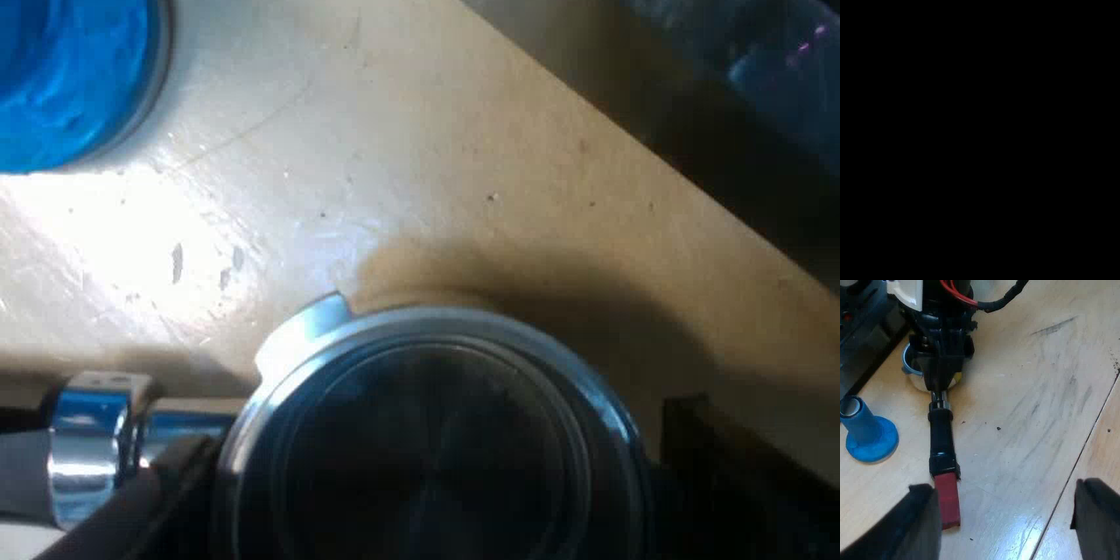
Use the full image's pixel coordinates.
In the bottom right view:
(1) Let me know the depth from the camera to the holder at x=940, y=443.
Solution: 34 centimeters.
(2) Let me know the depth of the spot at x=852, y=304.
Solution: 39 centimeters.
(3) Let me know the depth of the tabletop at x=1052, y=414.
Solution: 38 centimeters.
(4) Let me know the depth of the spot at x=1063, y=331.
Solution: 44 centimeters.
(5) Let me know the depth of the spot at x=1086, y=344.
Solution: 42 centimeters.
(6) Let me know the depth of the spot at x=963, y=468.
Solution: 35 centimeters.
